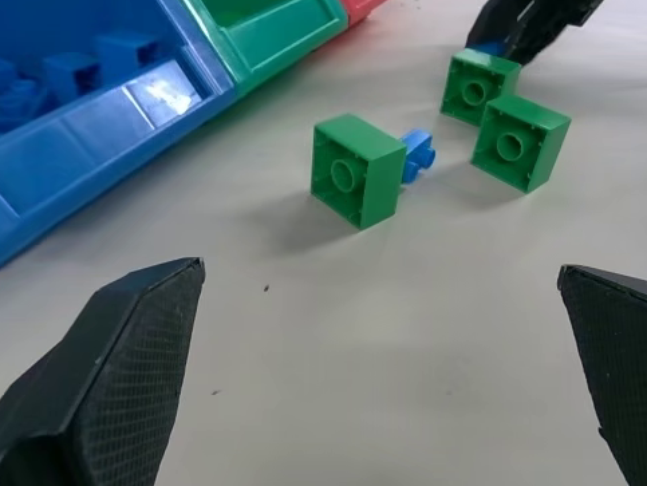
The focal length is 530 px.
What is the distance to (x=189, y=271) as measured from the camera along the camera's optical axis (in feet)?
0.316

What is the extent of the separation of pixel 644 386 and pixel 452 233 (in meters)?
0.132

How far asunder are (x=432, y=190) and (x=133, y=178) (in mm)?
124

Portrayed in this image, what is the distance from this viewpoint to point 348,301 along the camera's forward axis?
6.76 inches

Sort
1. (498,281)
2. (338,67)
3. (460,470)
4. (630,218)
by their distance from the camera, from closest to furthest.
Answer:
(460,470), (498,281), (630,218), (338,67)

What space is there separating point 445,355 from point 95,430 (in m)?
0.113

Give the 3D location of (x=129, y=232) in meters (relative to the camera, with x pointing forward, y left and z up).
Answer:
(0.193, 0.070, 0.004)

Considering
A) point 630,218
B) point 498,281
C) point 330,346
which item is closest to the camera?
point 330,346

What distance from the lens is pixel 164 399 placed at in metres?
0.082

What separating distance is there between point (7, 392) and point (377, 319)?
4.60 inches

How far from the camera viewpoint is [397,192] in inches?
7.97

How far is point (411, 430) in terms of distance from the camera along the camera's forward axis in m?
0.135

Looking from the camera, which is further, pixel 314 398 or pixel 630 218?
pixel 630 218

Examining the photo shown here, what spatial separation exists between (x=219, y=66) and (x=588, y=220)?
16.5 centimetres

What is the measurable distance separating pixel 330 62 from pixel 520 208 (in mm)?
168

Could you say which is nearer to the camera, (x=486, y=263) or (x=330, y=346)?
(x=330, y=346)

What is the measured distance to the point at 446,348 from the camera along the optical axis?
157 mm

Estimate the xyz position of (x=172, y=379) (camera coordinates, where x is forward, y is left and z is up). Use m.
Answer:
(0.086, 0.024, -0.022)

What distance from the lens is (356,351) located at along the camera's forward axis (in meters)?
0.155

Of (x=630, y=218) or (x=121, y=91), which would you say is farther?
(x=630, y=218)

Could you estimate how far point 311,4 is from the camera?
0.934 feet

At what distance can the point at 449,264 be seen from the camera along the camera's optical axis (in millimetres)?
189

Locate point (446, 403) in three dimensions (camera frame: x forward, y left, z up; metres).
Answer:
(0.141, -0.033, -0.044)
